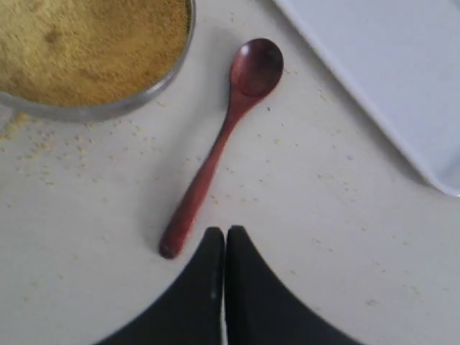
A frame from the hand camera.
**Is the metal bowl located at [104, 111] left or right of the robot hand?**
left

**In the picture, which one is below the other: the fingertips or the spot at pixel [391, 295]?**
the spot at pixel [391, 295]

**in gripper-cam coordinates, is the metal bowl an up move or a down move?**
up

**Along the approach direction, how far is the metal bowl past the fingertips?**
89 mm

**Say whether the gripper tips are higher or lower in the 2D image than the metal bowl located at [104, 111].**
lower

